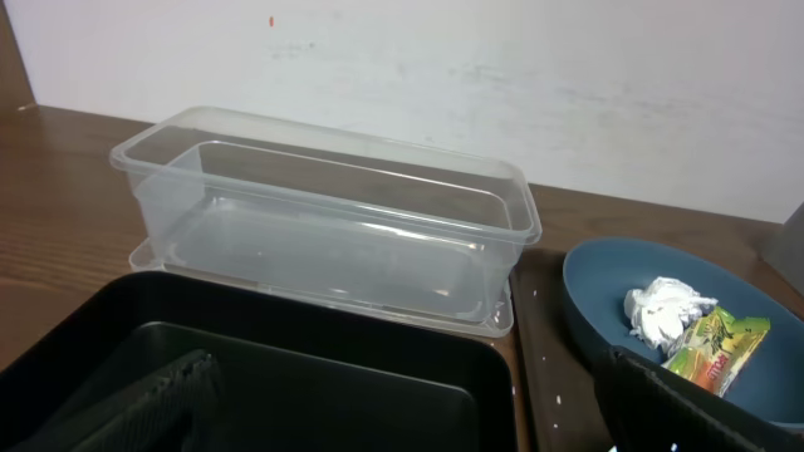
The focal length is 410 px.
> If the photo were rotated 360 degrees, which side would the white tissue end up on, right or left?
right
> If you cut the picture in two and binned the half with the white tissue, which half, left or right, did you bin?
right
